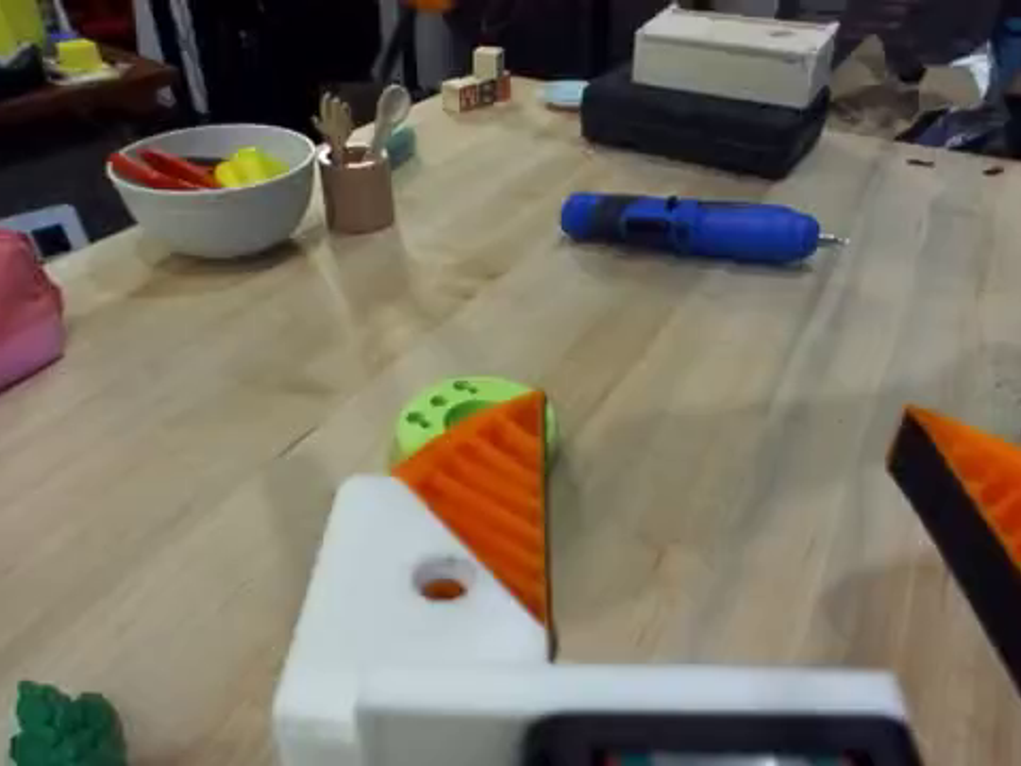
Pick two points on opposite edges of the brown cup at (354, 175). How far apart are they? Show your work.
Actual span ≈ 7.2 cm
Edge pixels: (351, 144), (361, 233)
Span in the image = √((361 − 351)² + (233 − 144)²) = 90 px
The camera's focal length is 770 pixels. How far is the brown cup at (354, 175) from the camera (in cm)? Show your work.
Distance = focal length × actual span / span in the image = 770 × 7.2 / 90 = 61.6 cm
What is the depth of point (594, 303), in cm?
57.1
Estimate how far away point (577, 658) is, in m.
0.328
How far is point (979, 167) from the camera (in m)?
0.828
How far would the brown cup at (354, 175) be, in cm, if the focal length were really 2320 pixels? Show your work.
Distance = focal length × actual span / span in the image = 2320 × 7.2 / 90 = 185.6 cm
